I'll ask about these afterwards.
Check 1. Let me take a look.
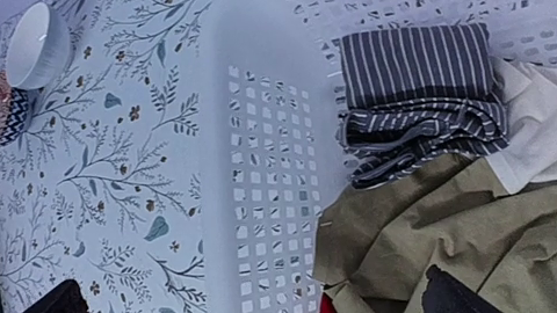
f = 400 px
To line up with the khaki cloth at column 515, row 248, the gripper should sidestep right.
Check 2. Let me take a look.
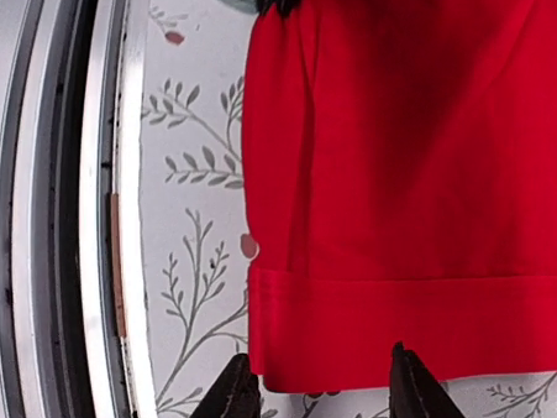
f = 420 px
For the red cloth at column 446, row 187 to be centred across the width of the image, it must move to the left.
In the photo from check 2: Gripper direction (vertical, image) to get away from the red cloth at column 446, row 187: down.
